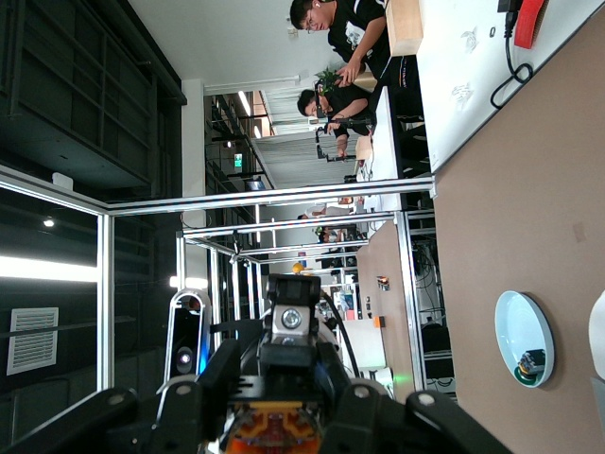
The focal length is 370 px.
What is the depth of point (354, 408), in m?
0.107
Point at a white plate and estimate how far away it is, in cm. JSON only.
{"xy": [522, 325], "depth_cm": 73.7}
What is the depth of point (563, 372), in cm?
63.0
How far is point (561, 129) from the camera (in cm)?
58.8
